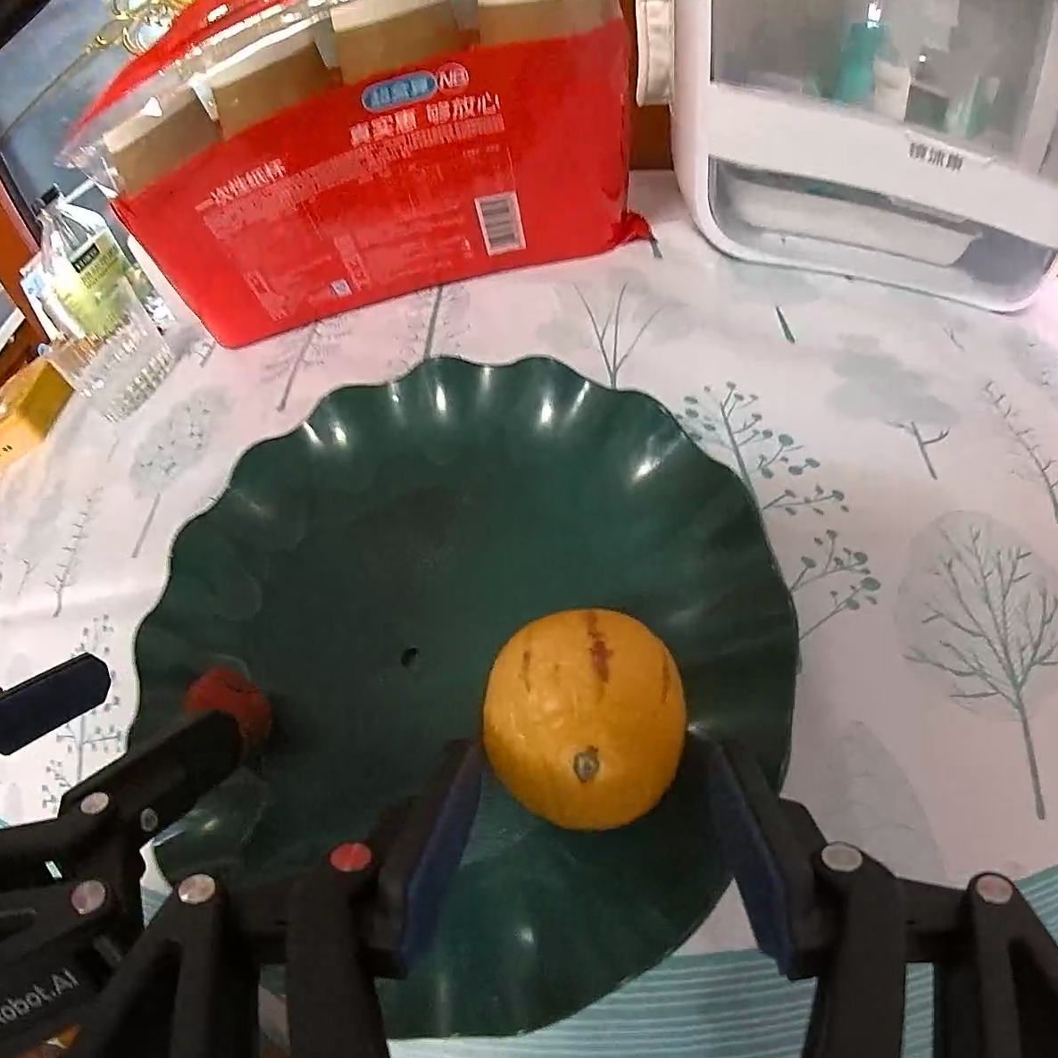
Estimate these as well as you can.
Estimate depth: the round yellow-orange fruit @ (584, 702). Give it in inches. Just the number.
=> 4.3
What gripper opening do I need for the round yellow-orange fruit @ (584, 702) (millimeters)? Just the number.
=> 46
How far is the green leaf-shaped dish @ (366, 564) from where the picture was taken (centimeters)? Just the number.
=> 18.9
